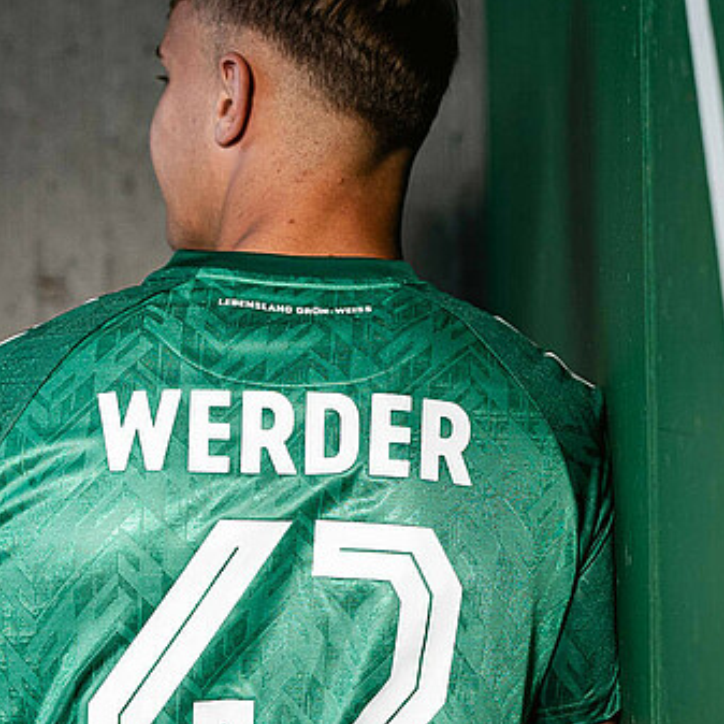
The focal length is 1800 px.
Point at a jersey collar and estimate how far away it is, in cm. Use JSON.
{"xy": [286, 267], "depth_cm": 111.2}
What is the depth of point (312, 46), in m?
1.18
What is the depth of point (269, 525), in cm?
107.2
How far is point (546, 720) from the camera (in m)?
1.18
